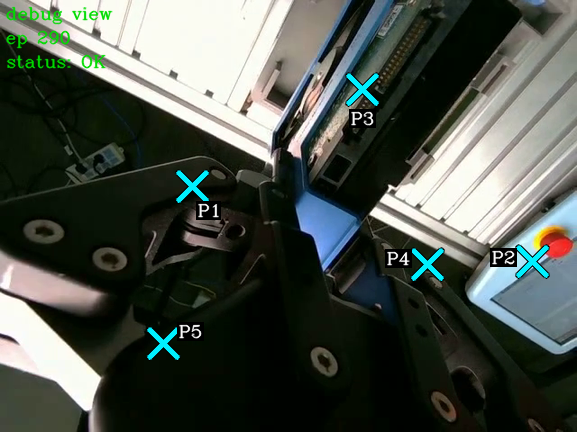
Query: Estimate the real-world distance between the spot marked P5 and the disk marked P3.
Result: Roughly 10.2 centimeters
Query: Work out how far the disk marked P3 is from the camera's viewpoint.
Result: Roughly 12.4 centimeters
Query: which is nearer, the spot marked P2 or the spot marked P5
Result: The spot marked P5
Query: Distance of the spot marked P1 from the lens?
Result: Roughly 9.8 centimeters
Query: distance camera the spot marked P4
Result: Roughly 157.9 centimeters
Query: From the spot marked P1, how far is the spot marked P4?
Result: Roughly 163.4 centimeters
